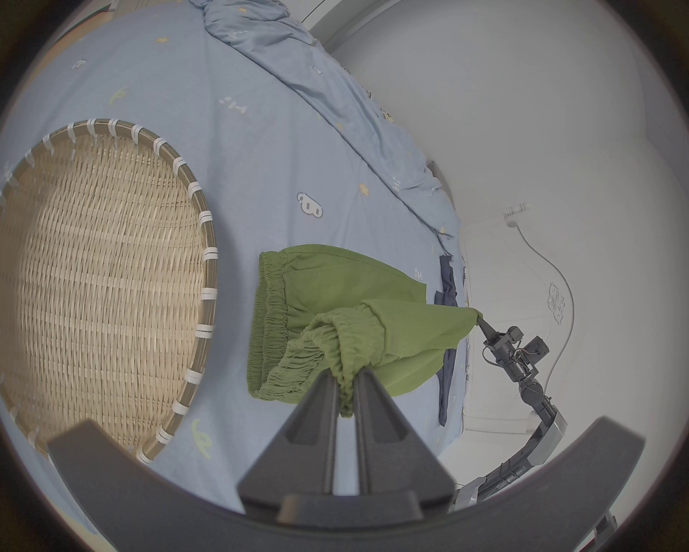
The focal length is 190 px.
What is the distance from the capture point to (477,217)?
1.20 metres

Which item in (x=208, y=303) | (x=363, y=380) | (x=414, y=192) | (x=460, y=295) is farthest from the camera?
(x=460, y=295)

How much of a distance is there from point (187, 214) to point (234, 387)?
18.4cm

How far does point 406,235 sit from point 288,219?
0.40 metres

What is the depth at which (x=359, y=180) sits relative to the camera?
1.382 feet

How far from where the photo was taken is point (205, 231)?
11.7 centimetres

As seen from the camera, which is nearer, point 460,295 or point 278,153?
point 278,153

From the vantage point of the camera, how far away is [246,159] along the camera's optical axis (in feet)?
0.73

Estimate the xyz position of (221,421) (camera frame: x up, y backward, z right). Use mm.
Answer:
(-158, -145, -134)

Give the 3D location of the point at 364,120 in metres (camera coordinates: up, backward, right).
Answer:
(0.444, -0.432, 0.057)

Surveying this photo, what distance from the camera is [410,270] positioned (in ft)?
1.73

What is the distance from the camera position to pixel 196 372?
9.4 cm

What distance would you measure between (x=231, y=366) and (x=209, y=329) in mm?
95

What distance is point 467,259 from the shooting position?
1157 mm

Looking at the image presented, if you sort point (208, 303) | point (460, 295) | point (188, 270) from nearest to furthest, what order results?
point (208, 303) → point (188, 270) → point (460, 295)

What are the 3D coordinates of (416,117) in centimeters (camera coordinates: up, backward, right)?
(118.0, -106.3, 53.8)

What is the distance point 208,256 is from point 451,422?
1.05 meters

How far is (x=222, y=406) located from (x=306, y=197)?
315mm

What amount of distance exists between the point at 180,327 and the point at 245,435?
145 mm

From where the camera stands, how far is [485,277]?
101.5 centimetres

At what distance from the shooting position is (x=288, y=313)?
0.713 ft

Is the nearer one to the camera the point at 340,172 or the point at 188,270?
the point at 188,270

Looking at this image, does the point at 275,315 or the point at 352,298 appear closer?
the point at 275,315
